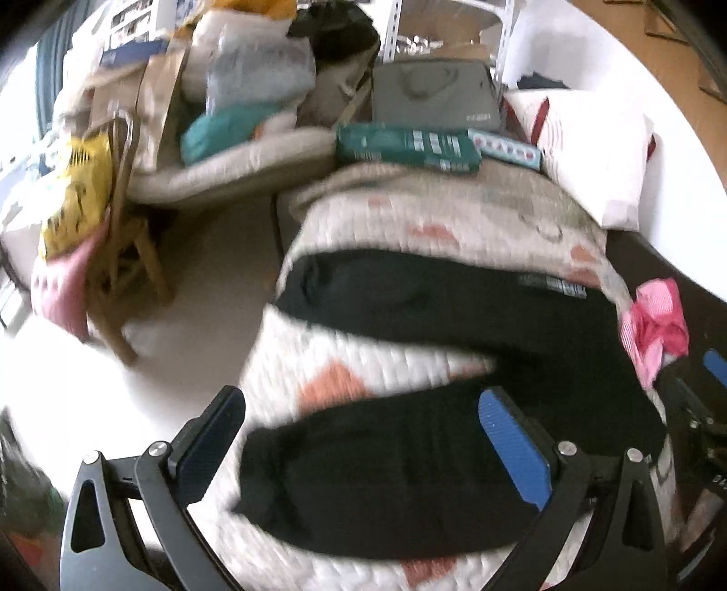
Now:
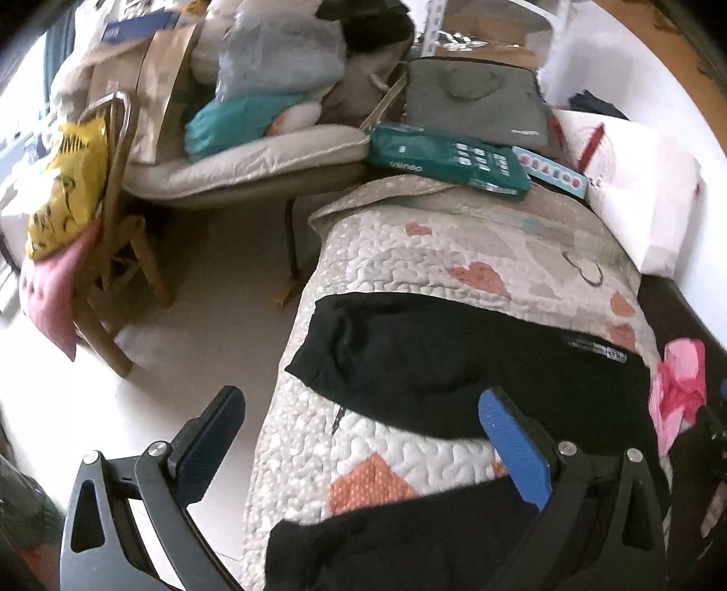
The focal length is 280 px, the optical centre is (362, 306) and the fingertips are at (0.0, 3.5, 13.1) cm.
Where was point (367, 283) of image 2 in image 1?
[334, 244]
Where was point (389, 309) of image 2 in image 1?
[350, 258]
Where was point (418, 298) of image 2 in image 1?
[376, 251]
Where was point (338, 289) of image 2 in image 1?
[310, 251]
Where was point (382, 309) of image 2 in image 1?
[344, 258]
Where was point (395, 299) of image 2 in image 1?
[355, 250]
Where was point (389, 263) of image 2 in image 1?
[352, 227]
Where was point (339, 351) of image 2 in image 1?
[308, 287]
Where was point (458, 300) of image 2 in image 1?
[411, 251]
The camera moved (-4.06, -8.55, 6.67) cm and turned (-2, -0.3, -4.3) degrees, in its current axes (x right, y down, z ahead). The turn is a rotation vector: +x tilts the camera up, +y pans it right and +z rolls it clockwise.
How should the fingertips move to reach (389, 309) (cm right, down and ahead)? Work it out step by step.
Same point in image 1: (350, 258)
Lens distortion: small
With the camera's turn undone = (350, 258) rotated by (2, 0.3, 4.3) degrees = (355, 247)
Parallax in y = 247 - 309 = -62 px
Pixels from centre = 247 - 306 = -59 px
Depth = (focal length × move down - pixels from centre × move ahead) / parallax = (280 × (-8.55) - (-59) × 6.67) / (-62) = (-2394 - (-393.53)) / (-62) = -2000.47 / (-62) = 32.3 cm
Right of the camera = (x - centre x) × depth / focal length = (389 - 362) × 32.3 / 280 = 3.1 cm
Down from the camera = (y - centre y) × depth / focal length = (309 - 306) × 32.3 / 280 = 0.3 cm
From the fingertips = (right, down, depth) - fingertips = (3.1, 0.3, 32.3) - (0.0, 3.5, 13.1) = (3.1, -3.2, 19.2) cm
Is that point where the fingertips would close? no
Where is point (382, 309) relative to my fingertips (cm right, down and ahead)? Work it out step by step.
Same point in image 1: (344, 258)
Lens distortion: small
With the camera's turn undone = (344, 258) rotated by (2, 0.3, 4.3) degrees = (349, 247)
Parallax in y = 247 - 309 = -62 px
Pixels from centre = 247 - 306 = -59 px
Depth = (focal length × move down - pixels from centre × move ahead) / parallax = (280 × (-8.55) - (-59) × 6.67) / (-62) = (-2394 - (-393.53)) / (-62) = -2000.47 / (-62) = 32.3 cm
Right of the camera = (x - centre x) × depth / focal length = (382 - 362) × 32.3 / 280 = 2.3 cm
Down from the camera = (y - centre y) × depth / focal length = (309 - 306) × 32.3 / 280 = 0.3 cm
From the fingertips = (right, down, depth) - fingertips = (2.3, 0.3, 32.3) - (0.0, 3.5, 13.1) = (2.3, -3.2, 19.2) cm
Is that point where the fingertips would close? no
